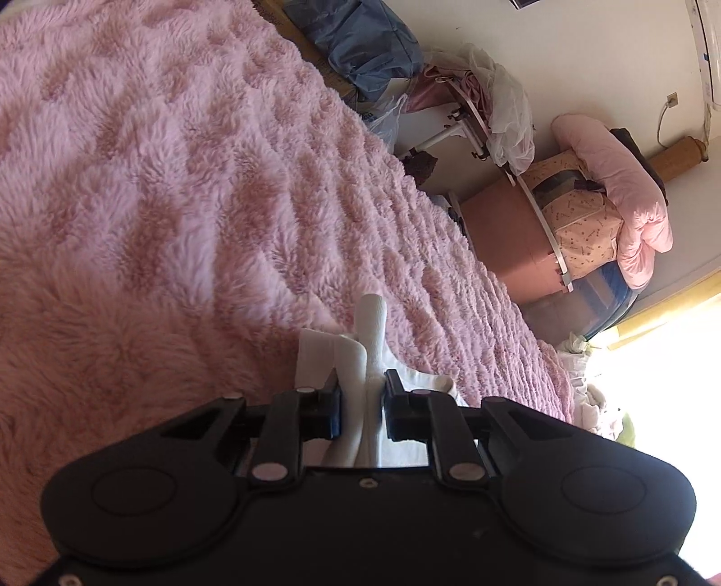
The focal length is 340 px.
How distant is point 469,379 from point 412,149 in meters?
1.138

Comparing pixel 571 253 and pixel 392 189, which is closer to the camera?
pixel 392 189

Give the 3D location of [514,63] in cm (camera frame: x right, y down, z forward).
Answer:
(63.8, -102.4, 113.5)

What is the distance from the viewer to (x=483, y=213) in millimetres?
1550

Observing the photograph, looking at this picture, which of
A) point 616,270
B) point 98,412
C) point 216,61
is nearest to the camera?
point 98,412

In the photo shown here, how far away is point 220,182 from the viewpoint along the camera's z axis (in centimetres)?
22.9

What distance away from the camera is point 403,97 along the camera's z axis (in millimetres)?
1213

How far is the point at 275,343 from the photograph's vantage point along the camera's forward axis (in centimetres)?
22.8

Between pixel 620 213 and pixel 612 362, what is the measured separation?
795 millimetres

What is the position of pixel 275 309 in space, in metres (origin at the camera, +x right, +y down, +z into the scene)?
(-0.069, 0.010, 0.238)

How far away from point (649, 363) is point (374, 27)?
195.8 cm

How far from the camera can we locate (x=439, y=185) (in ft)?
5.272

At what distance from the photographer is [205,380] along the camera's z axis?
0.572ft

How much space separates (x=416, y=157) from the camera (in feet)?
4.330

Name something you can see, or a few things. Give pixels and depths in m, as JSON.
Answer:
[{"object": "pink blanket", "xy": [180, 180], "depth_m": 0.197}]

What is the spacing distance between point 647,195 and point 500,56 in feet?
2.784

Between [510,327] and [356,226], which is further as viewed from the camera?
[510,327]

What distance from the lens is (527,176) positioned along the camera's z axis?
1.404 metres
